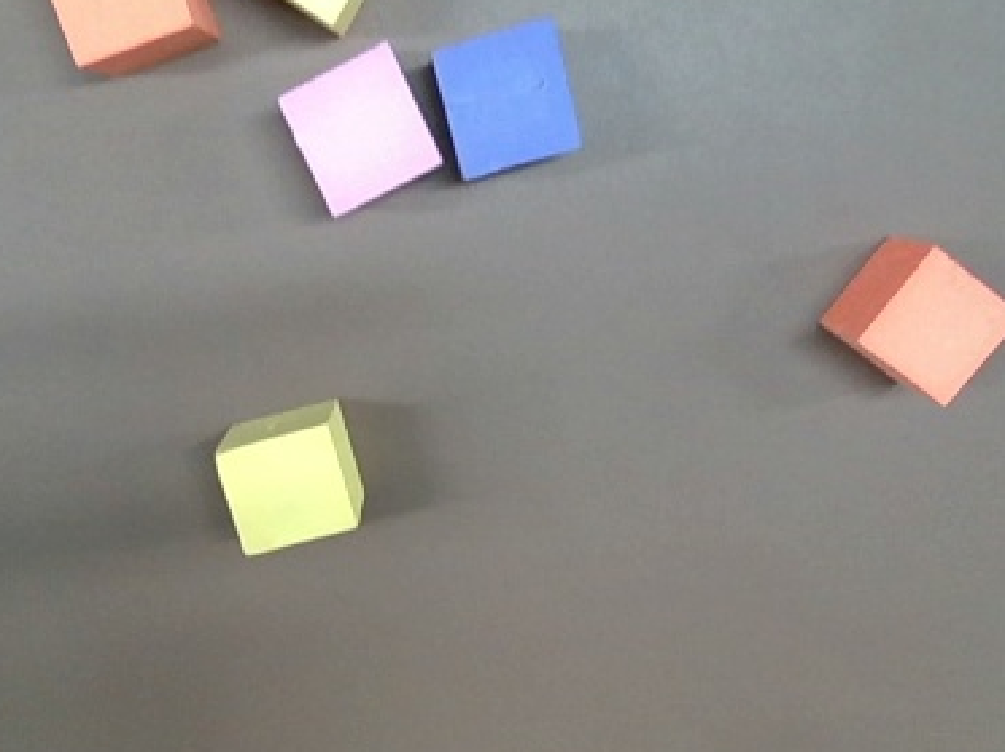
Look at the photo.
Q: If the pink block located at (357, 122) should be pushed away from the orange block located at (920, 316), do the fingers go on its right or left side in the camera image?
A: right
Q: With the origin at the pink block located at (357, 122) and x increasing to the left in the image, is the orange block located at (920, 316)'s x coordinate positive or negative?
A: negative
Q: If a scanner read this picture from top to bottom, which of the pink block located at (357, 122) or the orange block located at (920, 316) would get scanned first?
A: the pink block
